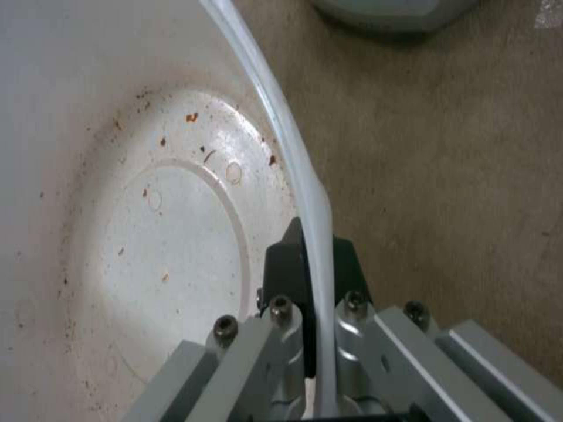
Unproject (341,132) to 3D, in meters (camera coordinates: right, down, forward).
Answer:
(0.159, -0.163, 0.768)

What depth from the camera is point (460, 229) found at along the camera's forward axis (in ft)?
2.164

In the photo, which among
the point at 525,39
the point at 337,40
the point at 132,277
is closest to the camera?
the point at 132,277

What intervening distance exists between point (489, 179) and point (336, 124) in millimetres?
363

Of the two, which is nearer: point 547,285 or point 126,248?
point 126,248

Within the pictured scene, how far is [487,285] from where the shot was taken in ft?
2.093

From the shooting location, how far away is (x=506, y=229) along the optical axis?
0.619 m

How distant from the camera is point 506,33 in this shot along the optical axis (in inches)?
23.41

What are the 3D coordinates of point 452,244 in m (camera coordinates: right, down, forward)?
(0.398, 0.053, 0.668)

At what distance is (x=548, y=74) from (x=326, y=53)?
18.41 inches

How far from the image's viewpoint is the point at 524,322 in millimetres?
610

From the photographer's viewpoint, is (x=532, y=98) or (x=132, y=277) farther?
(x=532, y=98)

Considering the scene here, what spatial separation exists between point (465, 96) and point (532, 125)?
13.1 cm

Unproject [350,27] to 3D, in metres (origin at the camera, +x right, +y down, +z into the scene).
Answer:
(0.175, -0.357, 0.727)

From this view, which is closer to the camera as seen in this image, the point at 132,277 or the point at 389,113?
the point at 132,277

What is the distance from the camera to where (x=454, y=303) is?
0.672 meters

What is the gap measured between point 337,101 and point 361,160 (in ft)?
0.441

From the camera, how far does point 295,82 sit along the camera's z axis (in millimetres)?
810

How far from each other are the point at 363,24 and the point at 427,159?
0.276 meters

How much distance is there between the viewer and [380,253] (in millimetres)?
746

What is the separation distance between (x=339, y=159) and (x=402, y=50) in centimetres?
24.4

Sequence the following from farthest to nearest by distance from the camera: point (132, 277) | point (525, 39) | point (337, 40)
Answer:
1. point (337, 40)
2. point (525, 39)
3. point (132, 277)

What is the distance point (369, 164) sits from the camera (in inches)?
29.27
